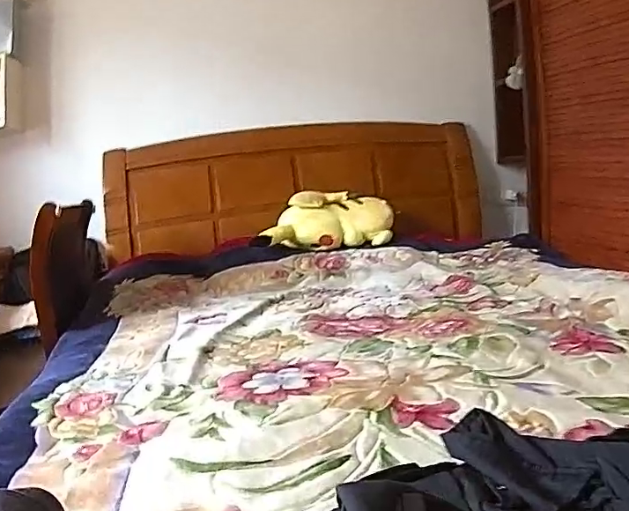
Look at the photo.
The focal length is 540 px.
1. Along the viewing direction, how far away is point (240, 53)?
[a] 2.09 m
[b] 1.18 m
a
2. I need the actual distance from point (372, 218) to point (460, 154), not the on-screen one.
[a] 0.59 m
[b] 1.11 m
a
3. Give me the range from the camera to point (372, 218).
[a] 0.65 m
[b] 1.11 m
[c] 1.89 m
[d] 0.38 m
c
